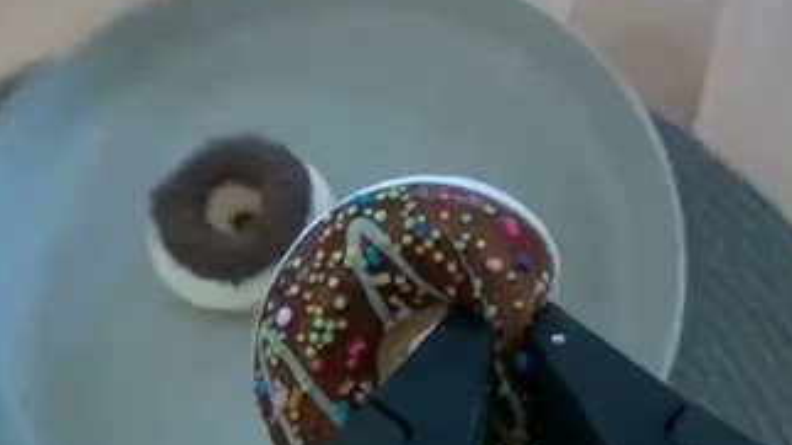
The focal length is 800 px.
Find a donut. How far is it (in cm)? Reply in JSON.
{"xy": [239, 197], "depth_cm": 21.3}
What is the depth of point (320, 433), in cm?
10.3
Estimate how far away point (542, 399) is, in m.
0.089
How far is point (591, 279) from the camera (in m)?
0.218
